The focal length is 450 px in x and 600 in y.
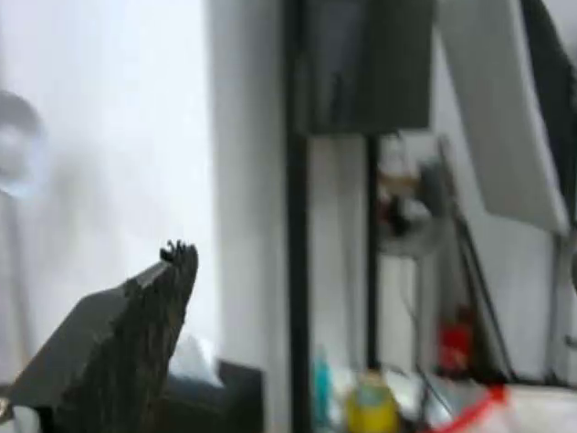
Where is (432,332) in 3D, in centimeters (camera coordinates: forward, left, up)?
(222.2, -75.5, -45.6)

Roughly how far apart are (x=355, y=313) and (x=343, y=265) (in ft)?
0.528

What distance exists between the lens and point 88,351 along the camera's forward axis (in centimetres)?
8.4

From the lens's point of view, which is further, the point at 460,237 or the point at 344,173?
the point at 460,237

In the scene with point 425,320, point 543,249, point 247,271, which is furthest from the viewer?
point 543,249

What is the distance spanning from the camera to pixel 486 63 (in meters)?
1.459

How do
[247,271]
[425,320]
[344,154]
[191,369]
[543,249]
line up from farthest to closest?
1. [543,249]
2. [425,320]
3. [344,154]
4. [247,271]
5. [191,369]

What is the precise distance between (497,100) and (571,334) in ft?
5.011

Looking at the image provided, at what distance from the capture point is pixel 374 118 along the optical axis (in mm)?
1107

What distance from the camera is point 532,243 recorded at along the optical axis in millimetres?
2460

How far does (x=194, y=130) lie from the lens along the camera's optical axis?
0.804 m

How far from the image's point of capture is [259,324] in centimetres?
94.8

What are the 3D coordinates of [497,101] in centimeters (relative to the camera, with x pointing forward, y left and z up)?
(147.3, -72.2, 30.0)

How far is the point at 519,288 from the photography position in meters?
2.519

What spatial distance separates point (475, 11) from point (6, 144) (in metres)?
1.307

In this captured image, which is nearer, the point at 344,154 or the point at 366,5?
the point at 366,5

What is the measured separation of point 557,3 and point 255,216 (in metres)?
2.253

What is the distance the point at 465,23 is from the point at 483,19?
0.374ft

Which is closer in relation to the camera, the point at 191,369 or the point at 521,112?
the point at 191,369

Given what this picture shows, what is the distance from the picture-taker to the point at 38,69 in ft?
3.150

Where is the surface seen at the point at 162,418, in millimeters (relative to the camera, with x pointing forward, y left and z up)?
(734, 203, -247)

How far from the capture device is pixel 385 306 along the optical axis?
5.760 feet

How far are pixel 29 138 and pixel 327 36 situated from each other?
0.544 m
